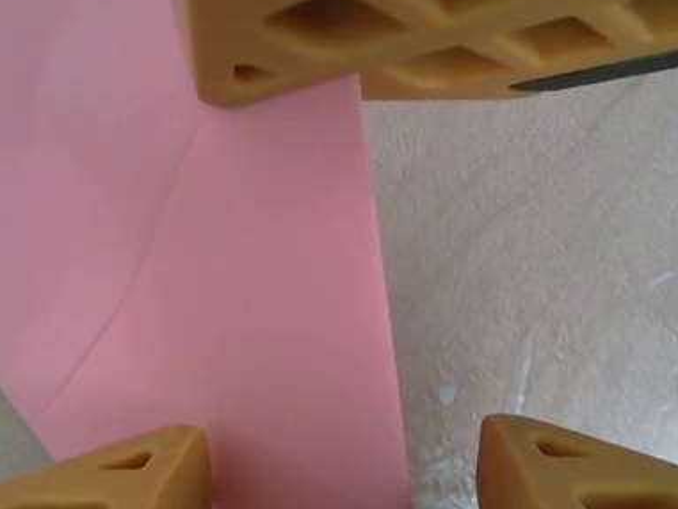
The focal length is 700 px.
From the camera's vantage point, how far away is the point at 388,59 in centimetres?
6.3

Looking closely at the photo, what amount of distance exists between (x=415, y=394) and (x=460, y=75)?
7.4 centimetres

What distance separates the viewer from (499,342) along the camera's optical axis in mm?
133

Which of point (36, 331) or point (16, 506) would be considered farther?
point (36, 331)

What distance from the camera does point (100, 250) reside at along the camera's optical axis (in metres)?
0.123

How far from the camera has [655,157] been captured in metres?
0.144

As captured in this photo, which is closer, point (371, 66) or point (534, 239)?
point (371, 66)

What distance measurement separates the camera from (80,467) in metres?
0.080

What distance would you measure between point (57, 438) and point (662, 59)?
0.364ft

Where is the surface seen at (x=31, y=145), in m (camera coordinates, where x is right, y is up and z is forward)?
(-0.058, 0.021, 0.128)

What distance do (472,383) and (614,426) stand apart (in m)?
0.028

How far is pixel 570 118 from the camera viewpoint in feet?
0.474

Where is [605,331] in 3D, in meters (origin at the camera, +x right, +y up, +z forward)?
(0.051, -0.015, 0.135)

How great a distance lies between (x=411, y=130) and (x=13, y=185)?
7.8 cm

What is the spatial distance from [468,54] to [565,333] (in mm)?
80

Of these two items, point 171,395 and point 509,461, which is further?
point 171,395

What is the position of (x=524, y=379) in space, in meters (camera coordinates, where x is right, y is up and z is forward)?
(0.034, -0.023, 0.132)

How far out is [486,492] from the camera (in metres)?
0.092

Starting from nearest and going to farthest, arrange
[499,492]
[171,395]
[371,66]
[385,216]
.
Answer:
[371,66], [499,492], [171,395], [385,216]

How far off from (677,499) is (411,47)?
0.052 m

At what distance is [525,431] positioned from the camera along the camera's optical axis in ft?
0.282

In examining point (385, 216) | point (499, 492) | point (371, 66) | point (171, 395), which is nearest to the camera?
point (371, 66)

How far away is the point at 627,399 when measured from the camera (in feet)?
0.436
